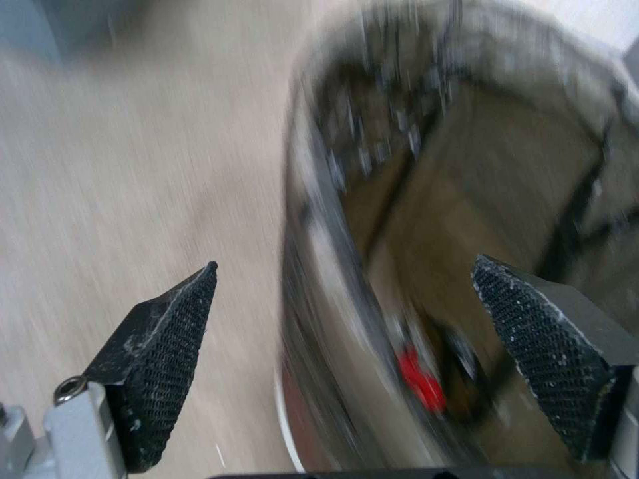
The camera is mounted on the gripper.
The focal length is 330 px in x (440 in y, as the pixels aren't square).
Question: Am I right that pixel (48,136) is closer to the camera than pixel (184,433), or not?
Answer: no

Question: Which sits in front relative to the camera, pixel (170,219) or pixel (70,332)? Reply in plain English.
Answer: Pretty sure it's pixel (70,332).

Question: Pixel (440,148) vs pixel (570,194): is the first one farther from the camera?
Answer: yes

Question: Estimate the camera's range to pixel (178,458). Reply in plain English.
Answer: 29.3 centimetres or so.

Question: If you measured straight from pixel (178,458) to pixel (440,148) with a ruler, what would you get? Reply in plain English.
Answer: Estimated: 31.4 centimetres.

